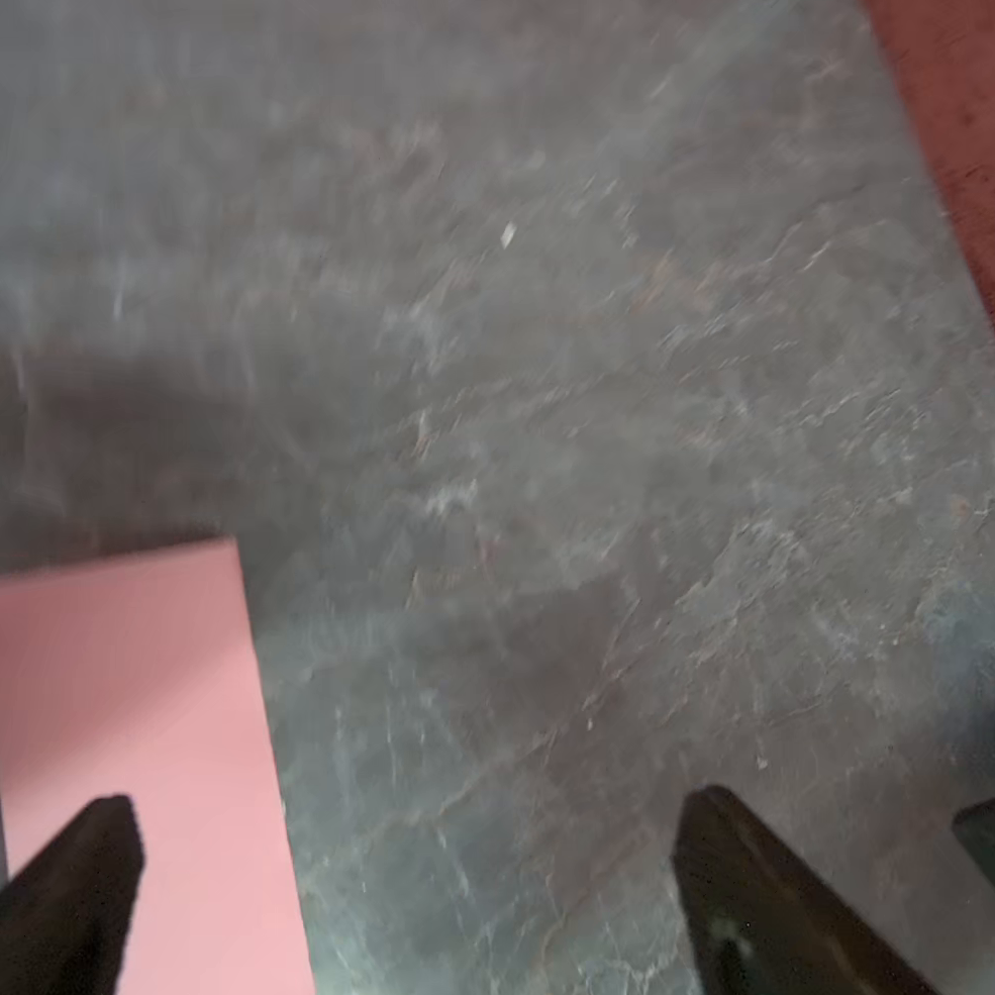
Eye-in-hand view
Which way is the paper at (128, 729) from the fingertips, left or right, and how far? Round it.
8 centimeters left

Compute the distance along the gripper's forward axis from the finger tips to the paper at (128, 729). Round it.
7 centimeters

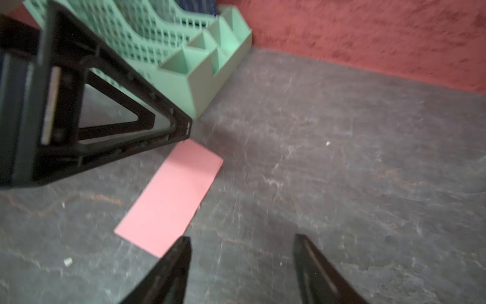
Which way is the paper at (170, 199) from the fingertips, left or right, and how far? Round it.
10 centimeters left

Compute the distance along the gripper's forward axis from the finger tips to the paper. Round it.
13 centimeters

